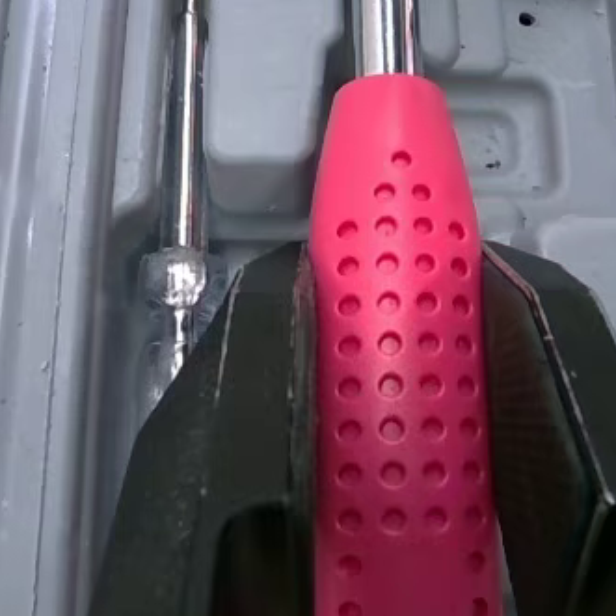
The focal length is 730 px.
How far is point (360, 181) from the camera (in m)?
0.095
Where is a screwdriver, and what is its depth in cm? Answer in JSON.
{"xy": [404, 540], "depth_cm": 7.9}
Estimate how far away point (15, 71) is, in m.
0.101
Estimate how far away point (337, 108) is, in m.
0.105
